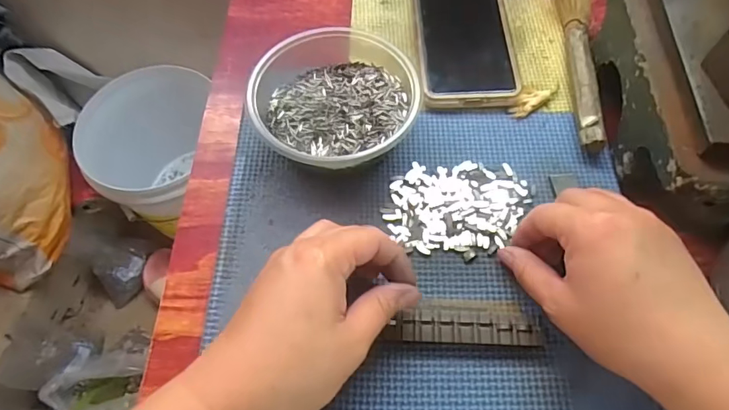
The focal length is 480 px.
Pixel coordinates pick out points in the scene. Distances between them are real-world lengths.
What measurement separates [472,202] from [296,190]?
0.123 meters

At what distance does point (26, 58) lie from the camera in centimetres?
82.9

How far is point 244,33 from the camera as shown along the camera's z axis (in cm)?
42.8

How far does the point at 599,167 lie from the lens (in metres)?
0.346

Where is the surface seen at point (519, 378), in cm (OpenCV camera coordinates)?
(9.0, 10.1, 27.7)

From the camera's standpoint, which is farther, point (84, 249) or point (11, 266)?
point (84, 249)

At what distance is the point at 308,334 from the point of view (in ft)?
0.703

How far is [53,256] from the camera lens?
82.9 centimetres

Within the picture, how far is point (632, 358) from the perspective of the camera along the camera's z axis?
0.221m

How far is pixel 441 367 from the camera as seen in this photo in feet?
0.921

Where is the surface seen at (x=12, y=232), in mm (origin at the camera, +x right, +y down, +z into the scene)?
(-554, 43, 761)

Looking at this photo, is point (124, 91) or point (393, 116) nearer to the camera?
point (393, 116)

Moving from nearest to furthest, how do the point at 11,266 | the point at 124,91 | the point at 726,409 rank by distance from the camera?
the point at 726,409 → the point at 11,266 → the point at 124,91

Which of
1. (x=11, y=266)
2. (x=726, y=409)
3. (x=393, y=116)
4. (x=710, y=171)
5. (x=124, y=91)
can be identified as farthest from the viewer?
(x=124, y=91)

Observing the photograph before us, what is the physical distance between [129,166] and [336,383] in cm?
81.8

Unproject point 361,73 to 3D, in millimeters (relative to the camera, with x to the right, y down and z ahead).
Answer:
(-2, -97, 354)

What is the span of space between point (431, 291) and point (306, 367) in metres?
0.114

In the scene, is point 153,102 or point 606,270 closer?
point 606,270

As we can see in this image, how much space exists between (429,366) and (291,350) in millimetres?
105

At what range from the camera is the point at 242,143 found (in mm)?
359

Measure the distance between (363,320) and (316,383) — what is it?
1.51 inches

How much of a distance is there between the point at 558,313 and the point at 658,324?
0.048 m

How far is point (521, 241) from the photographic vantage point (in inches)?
11.85
